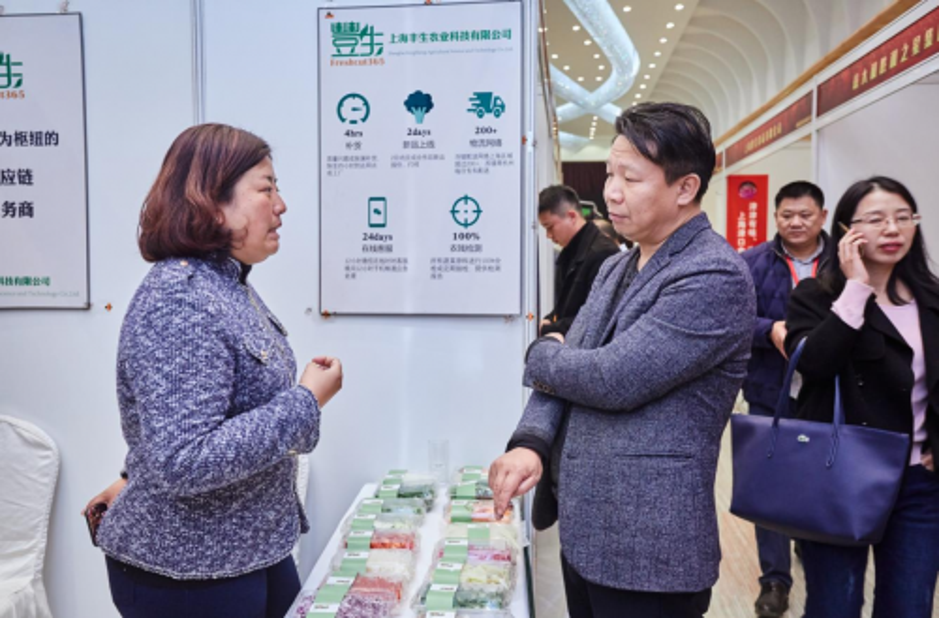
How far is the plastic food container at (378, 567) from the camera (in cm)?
183.8
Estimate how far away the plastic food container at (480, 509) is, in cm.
216.4
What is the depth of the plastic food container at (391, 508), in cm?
219.9
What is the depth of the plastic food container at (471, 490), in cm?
228.7
